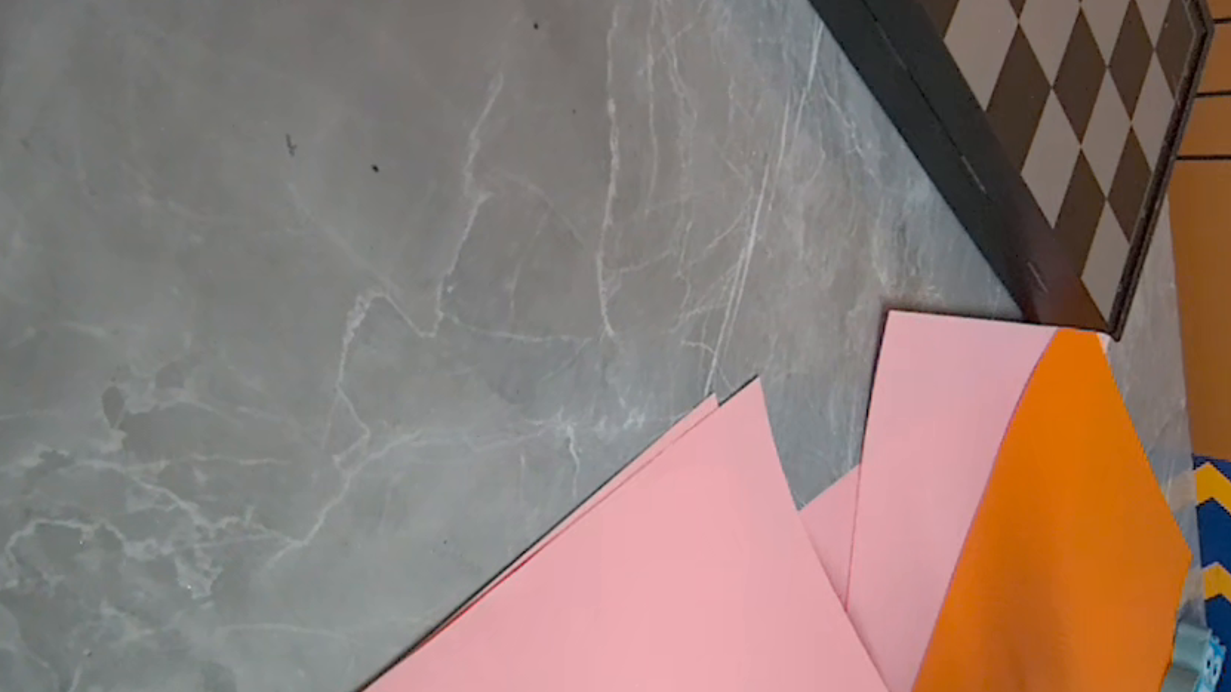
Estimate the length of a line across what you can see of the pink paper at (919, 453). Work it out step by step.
Real size ≈ 13.0 cm
Edges: (852, 621), (974, 319)
Size in the image = √((974 - 852)² + (621 - 319)²) = 326 px
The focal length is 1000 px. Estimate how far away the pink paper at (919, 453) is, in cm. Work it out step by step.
Distance from the camera = focal length · real size / size in the image = 1000 · 13.0 / 326 = 39.9 cm
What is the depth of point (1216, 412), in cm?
63.1
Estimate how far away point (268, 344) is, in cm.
21.8
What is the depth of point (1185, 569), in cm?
64.6
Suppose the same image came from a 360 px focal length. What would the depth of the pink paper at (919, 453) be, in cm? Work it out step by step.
Distance from the camera = focal length · real size / size in the image = 360 · 13.0 / 326 = 14.4 cm
